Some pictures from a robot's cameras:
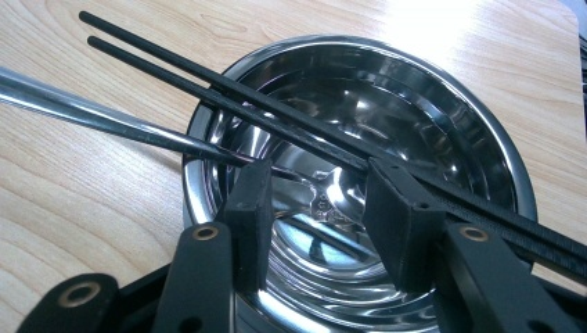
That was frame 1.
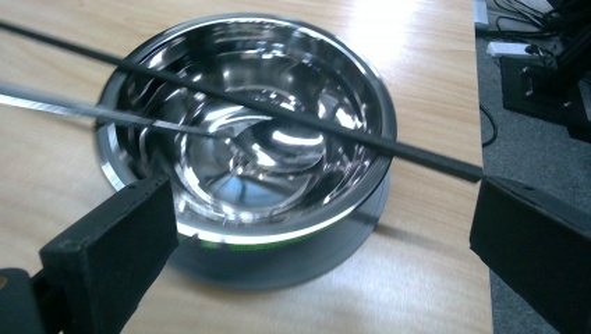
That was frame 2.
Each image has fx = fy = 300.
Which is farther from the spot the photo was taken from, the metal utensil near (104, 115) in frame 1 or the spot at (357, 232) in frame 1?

The spot at (357, 232) in frame 1.

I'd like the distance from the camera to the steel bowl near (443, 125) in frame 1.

14.9 cm.

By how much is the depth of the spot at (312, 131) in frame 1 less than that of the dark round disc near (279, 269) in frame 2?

5.0 cm.

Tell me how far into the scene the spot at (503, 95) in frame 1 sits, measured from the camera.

22.0 cm.

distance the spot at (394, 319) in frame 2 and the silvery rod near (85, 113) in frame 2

16.6 cm.

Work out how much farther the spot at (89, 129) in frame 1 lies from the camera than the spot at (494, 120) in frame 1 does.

2.9 cm.

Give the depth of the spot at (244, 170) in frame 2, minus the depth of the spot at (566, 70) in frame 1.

-7.4 cm.

